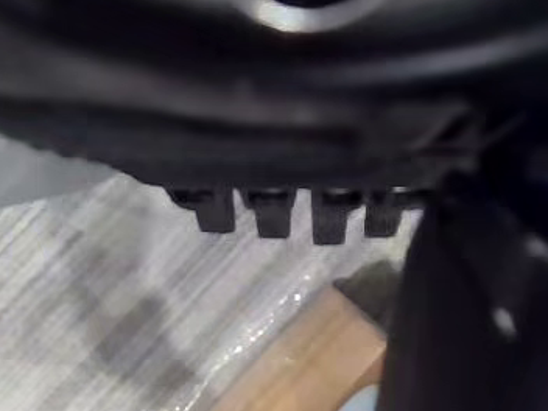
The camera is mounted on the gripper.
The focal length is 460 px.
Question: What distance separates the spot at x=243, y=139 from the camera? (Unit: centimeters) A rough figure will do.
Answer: Somewhere near 7 centimeters.

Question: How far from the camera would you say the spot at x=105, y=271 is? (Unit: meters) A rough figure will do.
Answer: The depth is 0.65 meters.

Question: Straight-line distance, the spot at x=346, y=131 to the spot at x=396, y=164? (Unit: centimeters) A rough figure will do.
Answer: About 1 centimeter apart.

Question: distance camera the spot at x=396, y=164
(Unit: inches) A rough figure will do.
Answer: I'd estimate 3 inches.

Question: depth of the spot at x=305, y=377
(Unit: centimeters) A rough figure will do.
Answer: 59 centimeters from the camera.

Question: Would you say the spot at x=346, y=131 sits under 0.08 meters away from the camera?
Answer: yes

